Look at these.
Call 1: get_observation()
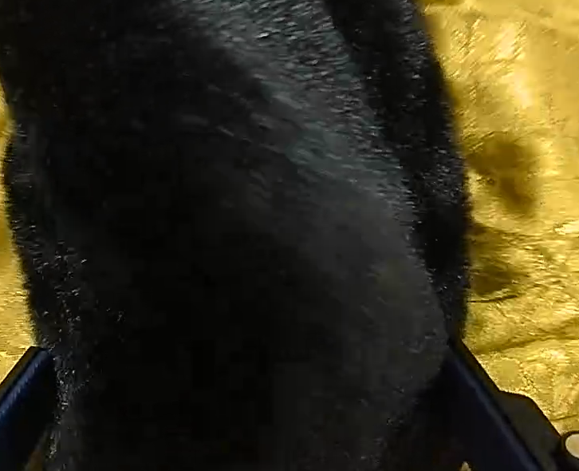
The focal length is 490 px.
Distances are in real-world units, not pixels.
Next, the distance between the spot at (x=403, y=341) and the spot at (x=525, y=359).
Going straight from the spot at (x=403, y=341) to the spot at (x=525, y=359) covers 5.6 centimetres.

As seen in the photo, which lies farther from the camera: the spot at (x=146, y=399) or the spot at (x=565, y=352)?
Depth comparison of the spot at (x=146, y=399) and the spot at (x=565, y=352): the farther is the spot at (x=565, y=352).

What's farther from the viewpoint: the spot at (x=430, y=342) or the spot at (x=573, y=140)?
As for the spot at (x=430, y=342) and the spot at (x=573, y=140), the farther away is the spot at (x=573, y=140).

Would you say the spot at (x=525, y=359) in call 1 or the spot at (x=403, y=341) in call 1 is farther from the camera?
Checking the spot at (x=525, y=359) in call 1 against the spot at (x=403, y=341) in call 1, the farther from the camera turns out to be the spot at (x=525, y=359) in call 1.

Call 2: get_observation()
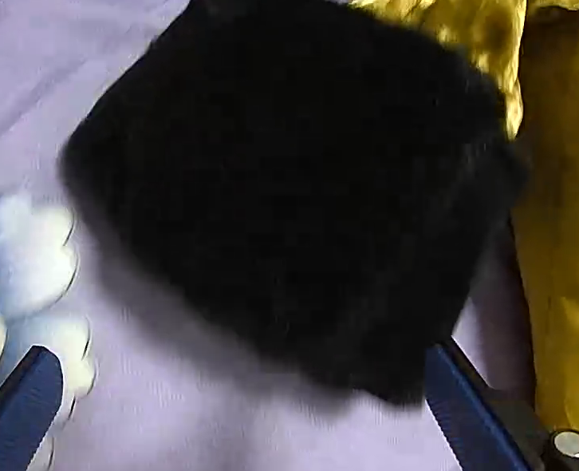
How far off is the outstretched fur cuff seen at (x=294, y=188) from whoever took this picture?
The camera is separated from the outstretched fur cuff seen at (x=294, y=188) by 13.7 centimetres.

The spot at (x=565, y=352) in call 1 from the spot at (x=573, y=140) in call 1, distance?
The real-world distance between the spot at (x=565, y=352) in call 1 and the spot at (x=573, y=140) in call 1 is approximately 6.2 centimetres.

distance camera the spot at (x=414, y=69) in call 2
Measured from the camera, the spot at (x=414, y=69) in call 2 is 12.8 centimetres away.

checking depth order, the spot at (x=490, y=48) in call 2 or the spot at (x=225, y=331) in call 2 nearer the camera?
Out of the spot at (x=490, y=48) in call 2 and the spot at (x=225, y=331) in call 2, closest to the camera is the spot at (x=490, y=48) in call 2.

